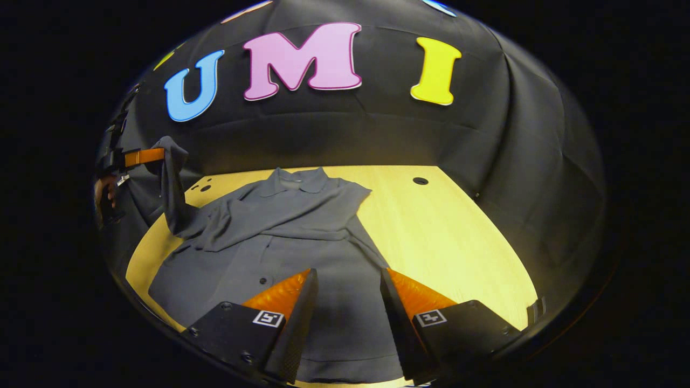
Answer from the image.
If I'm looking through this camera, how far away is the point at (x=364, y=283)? 9.7 in
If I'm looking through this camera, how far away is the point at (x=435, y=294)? 3.5 in
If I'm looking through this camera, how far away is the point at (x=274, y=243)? 12.8 in
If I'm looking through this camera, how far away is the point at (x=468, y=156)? 21.9 in
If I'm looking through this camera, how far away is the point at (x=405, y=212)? 15.8 in
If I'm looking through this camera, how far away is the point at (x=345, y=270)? 10.6 in
